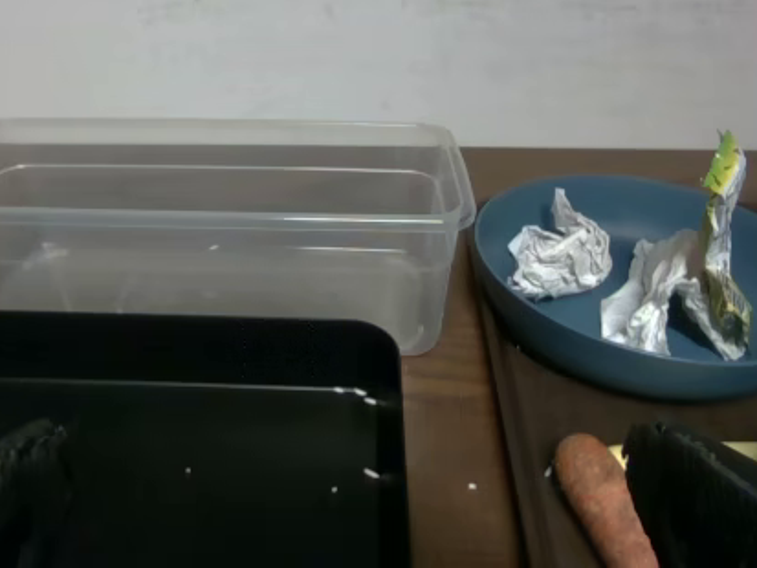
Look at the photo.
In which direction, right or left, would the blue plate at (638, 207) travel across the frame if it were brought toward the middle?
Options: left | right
left
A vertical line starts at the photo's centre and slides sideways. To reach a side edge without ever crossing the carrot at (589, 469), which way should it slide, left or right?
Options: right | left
left
